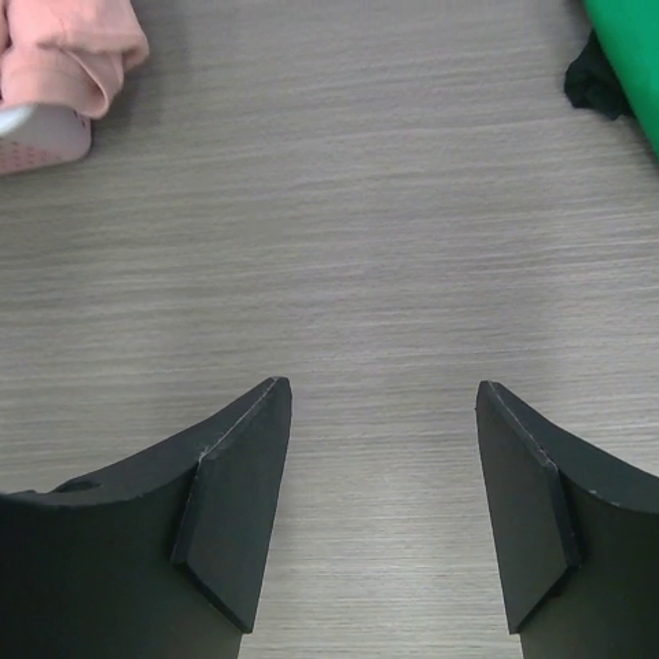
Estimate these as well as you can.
Would the cloth located at (x=66, y=54) sit on the right once the photo is rotated through 180 degrees?
A. no B. yes

B

To make the centring error on the cloth located at (x=66, y=54) worse, should the camera be rotated left or right?
A. right B. left

A

